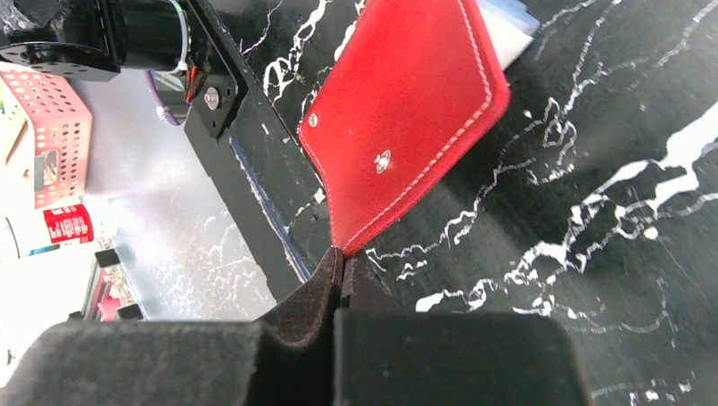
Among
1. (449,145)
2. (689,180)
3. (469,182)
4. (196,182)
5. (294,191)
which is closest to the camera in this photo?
(449,145)

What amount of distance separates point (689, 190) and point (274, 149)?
10.37 inches

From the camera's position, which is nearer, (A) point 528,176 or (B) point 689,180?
(B) point 689,180

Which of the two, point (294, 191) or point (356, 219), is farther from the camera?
point (294, 191)

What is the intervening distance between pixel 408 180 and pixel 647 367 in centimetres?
14.7

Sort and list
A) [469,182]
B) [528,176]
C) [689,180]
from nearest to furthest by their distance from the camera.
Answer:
[689,180]
[528,176]
[469,182]

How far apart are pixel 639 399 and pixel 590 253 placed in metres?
0.069

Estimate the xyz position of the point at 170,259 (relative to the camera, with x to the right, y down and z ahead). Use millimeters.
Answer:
(-243, 73, 500)

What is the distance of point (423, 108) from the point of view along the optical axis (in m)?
0.111

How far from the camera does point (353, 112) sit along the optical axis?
15.3cm

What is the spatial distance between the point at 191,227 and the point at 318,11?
0.962 feet

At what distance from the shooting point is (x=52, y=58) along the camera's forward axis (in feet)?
0.894

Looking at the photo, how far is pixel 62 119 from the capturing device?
56.9cm

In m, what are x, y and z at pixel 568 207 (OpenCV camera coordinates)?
(0.096, 0.002, 0.175)

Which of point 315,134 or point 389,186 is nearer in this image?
point 389,186

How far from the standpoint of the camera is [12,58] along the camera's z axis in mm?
270

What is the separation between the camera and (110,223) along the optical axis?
62.7cm

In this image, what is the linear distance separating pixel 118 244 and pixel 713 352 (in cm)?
73.6

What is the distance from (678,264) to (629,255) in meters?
0.017

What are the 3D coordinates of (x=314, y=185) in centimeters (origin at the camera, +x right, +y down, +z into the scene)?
(-3.3, -1.3, 29.0)

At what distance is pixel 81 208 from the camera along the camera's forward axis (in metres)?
0.597

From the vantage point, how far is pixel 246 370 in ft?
0.108

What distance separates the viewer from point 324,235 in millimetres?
293
